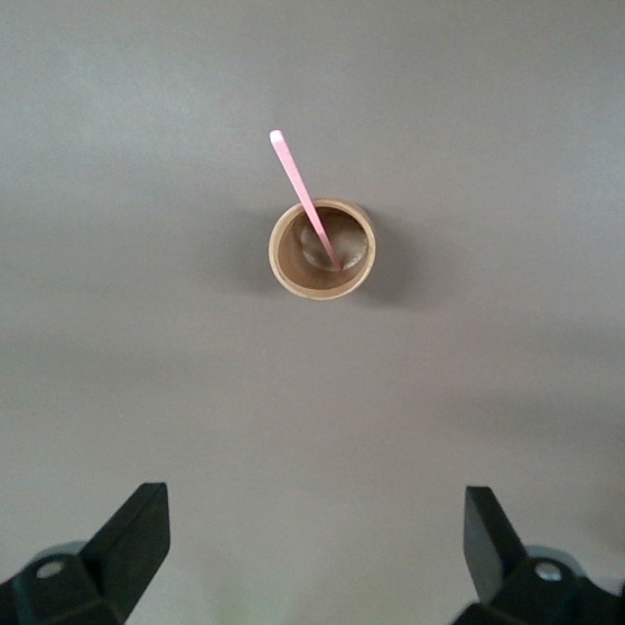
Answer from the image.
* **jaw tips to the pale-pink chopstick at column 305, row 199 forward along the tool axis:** 22 cm.
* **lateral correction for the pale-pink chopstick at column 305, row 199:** Left.
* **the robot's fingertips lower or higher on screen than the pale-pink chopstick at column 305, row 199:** Lower.
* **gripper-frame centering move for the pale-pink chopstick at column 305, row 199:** 2 cm to the left, 12 cm up.
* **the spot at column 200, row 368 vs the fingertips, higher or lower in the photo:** Higher.
